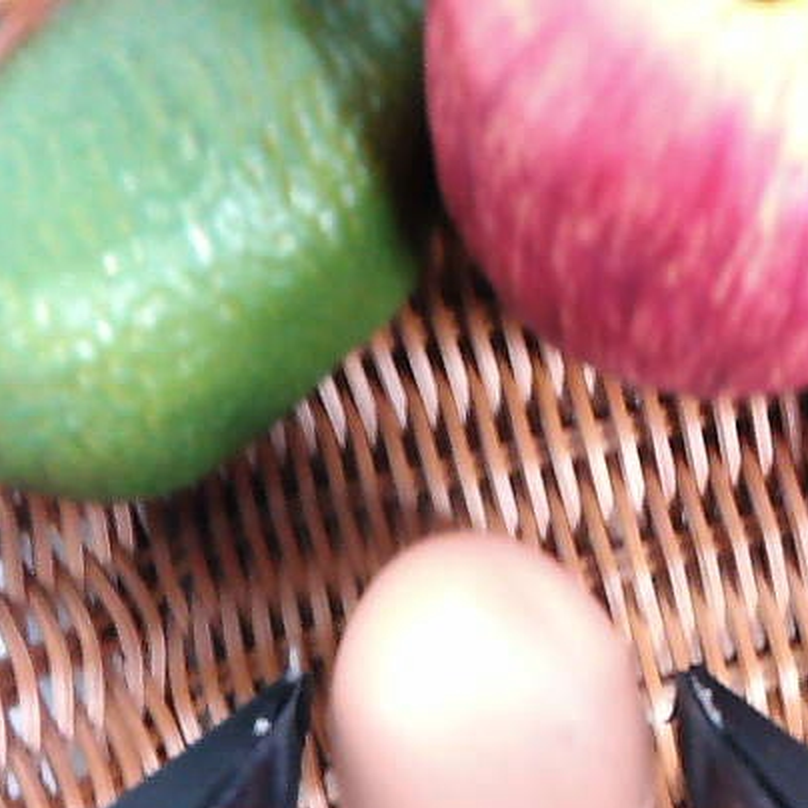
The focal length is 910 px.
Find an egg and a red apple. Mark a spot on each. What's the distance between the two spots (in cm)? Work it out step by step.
Egg: at (491, 739), depth ≈ 10.9 cm
Red apple: at (723, 195), depth ≈ 7.9 cm
Offset across the image ≈ 6.0 cm
Depth offset = 10.9 − 7.9 = 3.0 cm
Straight-line distance = √(offset across the image² + depth offset²) = √(6.0² + 3.0²) = 6.7 cm
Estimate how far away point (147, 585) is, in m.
0.153
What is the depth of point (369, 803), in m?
0.114
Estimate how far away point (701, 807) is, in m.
0.116
